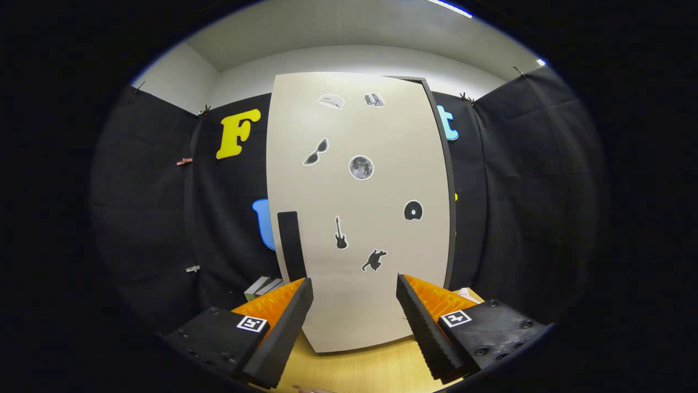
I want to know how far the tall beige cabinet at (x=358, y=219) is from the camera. Roughly 273 mm.
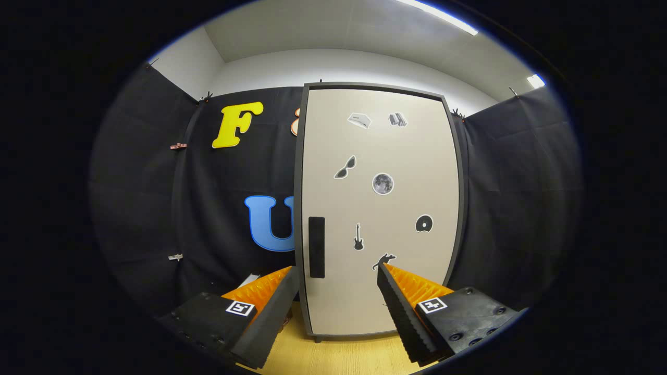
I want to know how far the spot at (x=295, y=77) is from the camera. Roughly 857 mm.
